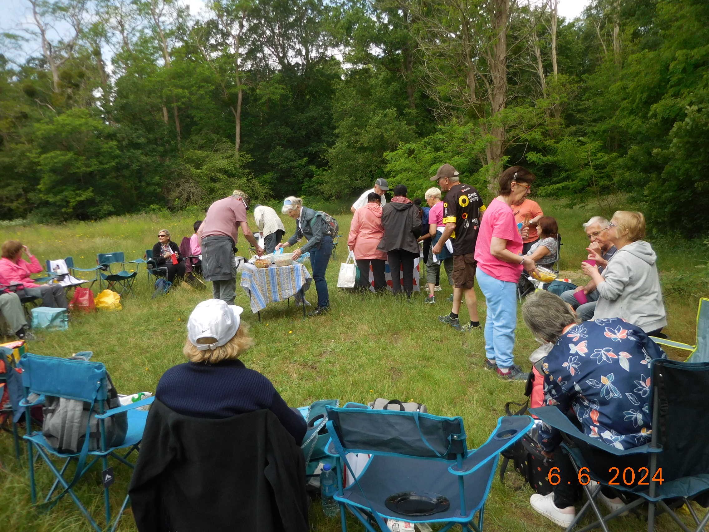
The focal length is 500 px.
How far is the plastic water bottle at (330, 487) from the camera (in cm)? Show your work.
Opposite edges: (327, 463), (331, 517)
Real span ≈ 27.5 cm
Span in the image = √((331 − 327)² + (517 − 463)²) = 54 px
Depth = focal length × real span ÷ span in the image = 500 × 27.5 ÷ 54 = 254.6 cm
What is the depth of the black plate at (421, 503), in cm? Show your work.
Opposite edges: (385, 500), (449, 508)
Real span ≈ 28.2 cm
Span in the image = √((449 − 385)² + (508 − 500)²) = 64 px
Depth = focal length × real span ÷ span in the image = 500 × 28.2 ÷ 64 = 220.3 cm
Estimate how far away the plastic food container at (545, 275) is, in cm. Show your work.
Opposite edges: (535, 267), (557, 277)
Real span ≈ 23.8 cm
Span in the image = √((557 − 535)² + (277 − 267)²) = 24 px
Depth = focal length × real span ÷ span in the image = 500 × 23.8 ÷ 24 = 495.8 cm
